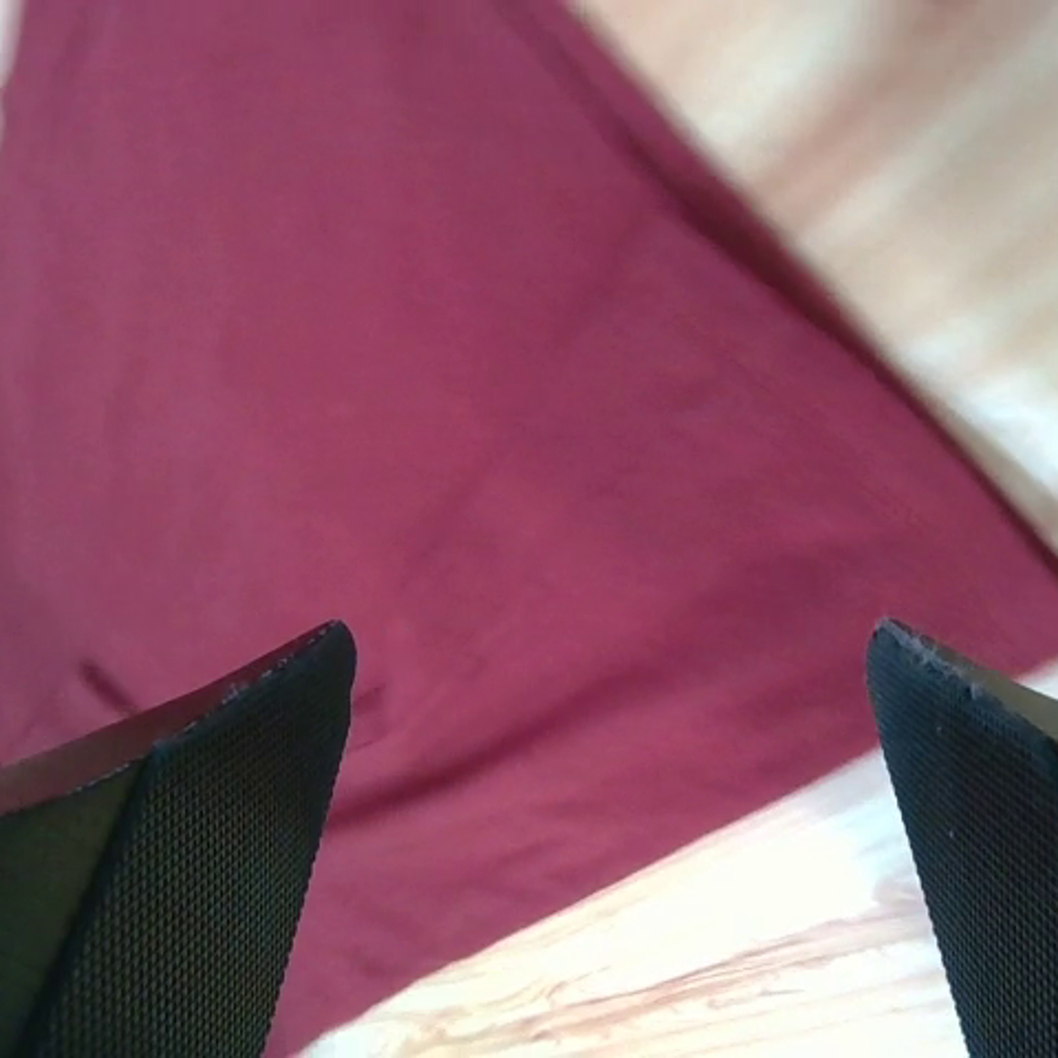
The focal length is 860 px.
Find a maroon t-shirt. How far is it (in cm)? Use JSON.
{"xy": [366, 320], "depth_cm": 26.3}
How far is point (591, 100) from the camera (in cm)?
20.5
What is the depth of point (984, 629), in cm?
21.3
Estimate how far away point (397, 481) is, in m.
0.28
